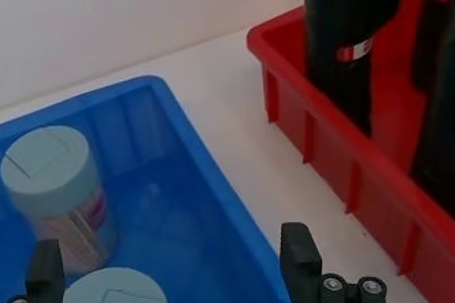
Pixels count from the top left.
20 millimeters of clearance, enough for the lid seen at (x=47, y=167)?
(1) No
(2) Yes
Answer: 1
What is the distance between the camera and the lid seen at (x=47, y=167)?
(1) 591 millimeters
(2) 62 millimeters
(3) 278 millimeters
(4) 131 millimeters
Answer: 3
